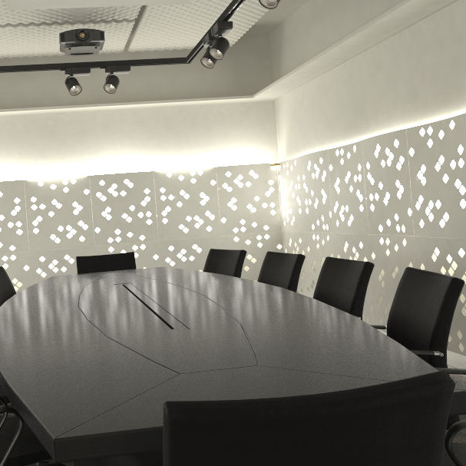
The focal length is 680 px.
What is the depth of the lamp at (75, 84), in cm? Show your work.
Edge pixels: (74, 67), (74, 96)
True size ≈ 20.2 cm
Size in the image = 96 - 67 = 29 px
Distance from the camera = focal length × true size / size in the image = 680 × 20.2 / 29 = 473.7 cm
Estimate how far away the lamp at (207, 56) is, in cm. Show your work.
Edge pixels: (206, 36), (207, 68)
True size ≈ 19.6 cm
Size in the image = √((207 - 206)² + (68 - 36)²) = 32 px
Distance from the camera = focal length × true size / size in the image = 680 × 19.6 / 32 = 416.5 cm
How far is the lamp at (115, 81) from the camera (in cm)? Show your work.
Edge pixels: (114, 65), (114, 93)
True size ≈ 19.4 cm
Size in the image = 93 - 65 = 28 px
Distance from the camera = focal length × true size / size in the image = 680 × 19.4 / 28 = 471.1 cm
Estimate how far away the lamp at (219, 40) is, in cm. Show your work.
Edge pixels: (223, 20), (217, 60)
True size ≈ 23.1 cm
Size in the image = √((223 - 217)² + (60 - 20)²) = 40 px
Distance from the camera = focal length × true size / size in the image = 680 × 23.1 / 40 = 392.7 cm
